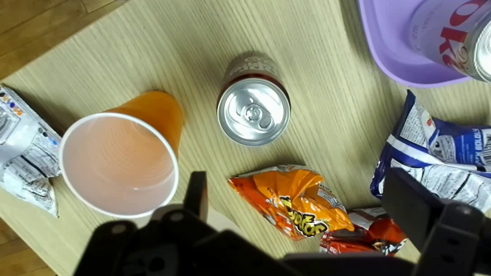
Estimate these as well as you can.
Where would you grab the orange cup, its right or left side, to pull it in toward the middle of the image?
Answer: Right.
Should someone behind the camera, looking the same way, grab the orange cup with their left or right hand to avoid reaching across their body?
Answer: Left.
